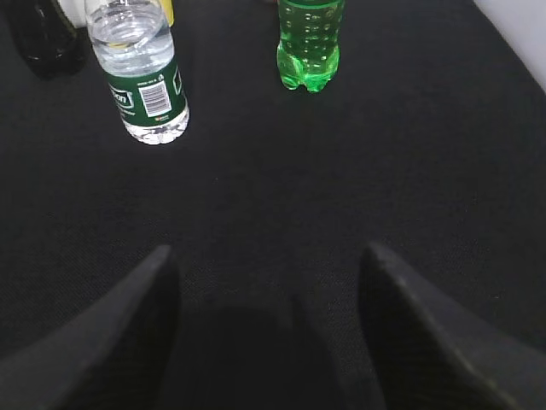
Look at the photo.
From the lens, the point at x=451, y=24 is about forty-seven centimetres away.
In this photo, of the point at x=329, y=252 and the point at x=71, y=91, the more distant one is the point at x=71, y=91.
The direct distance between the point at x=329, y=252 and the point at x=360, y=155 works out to ten centimetres.
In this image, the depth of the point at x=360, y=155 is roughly thirty-five centimetres.
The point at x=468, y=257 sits thirty centimetres from the camera.
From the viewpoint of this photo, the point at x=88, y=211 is thirty-two centimetres away.
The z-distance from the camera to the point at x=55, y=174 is thirty-four centimetres.
